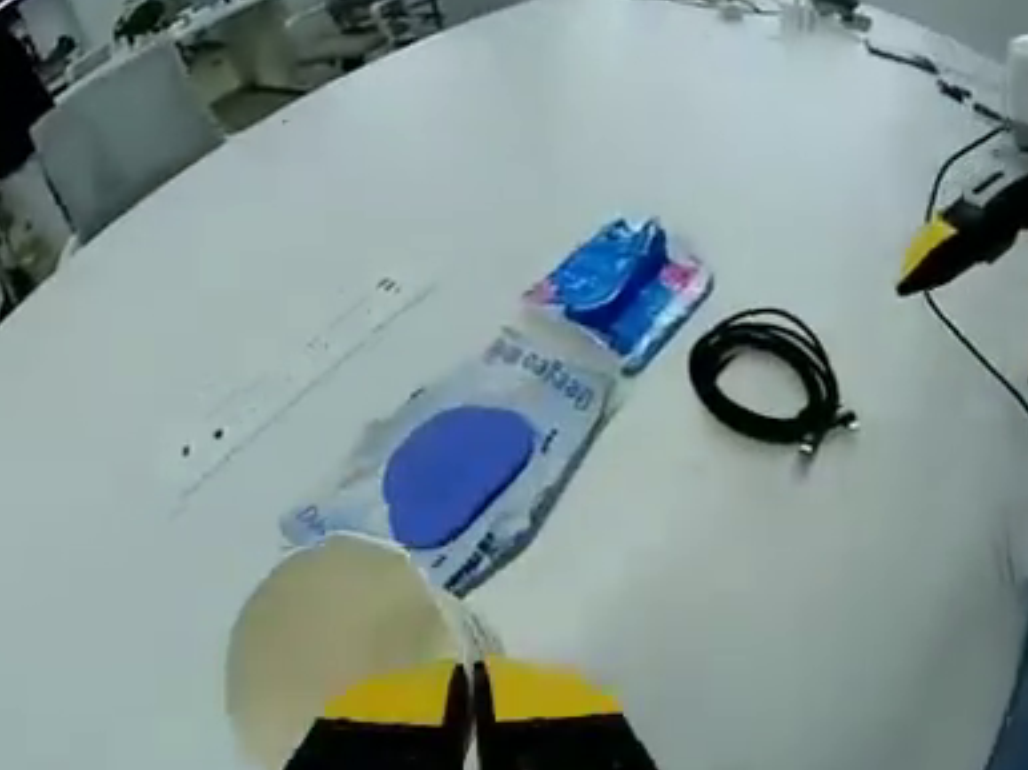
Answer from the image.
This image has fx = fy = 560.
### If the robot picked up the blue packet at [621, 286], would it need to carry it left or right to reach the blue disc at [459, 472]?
Left.

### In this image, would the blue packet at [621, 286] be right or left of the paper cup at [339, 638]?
Right.

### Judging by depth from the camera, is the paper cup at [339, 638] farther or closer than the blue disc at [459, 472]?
Closer.

